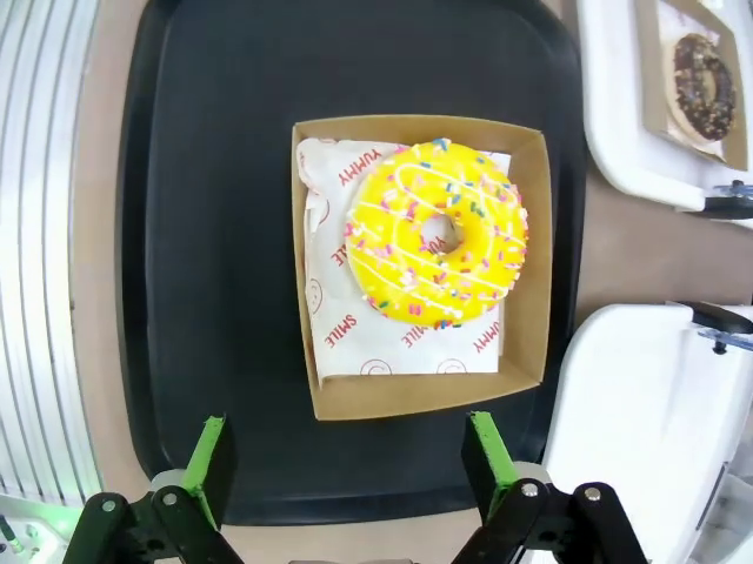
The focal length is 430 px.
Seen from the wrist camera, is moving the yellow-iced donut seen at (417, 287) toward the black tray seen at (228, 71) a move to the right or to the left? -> left
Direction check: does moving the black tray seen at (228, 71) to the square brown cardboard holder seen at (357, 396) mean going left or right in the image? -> right
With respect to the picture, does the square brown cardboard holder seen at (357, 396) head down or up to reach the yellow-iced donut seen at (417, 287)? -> up
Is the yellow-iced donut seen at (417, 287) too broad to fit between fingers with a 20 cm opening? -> no
